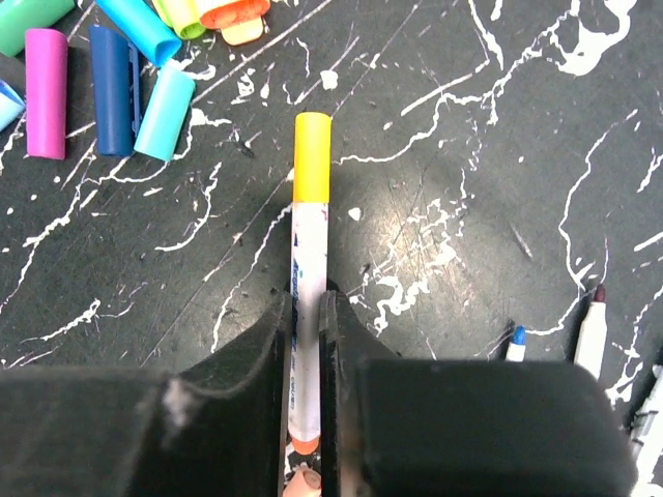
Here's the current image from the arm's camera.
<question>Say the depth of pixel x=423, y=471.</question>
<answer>Depth: 2.9 centimeters.</answer>
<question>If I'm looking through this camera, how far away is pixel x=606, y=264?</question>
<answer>It's about 15.2 centimeters away.</answer>
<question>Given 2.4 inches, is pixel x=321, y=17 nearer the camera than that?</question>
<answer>no</answer>
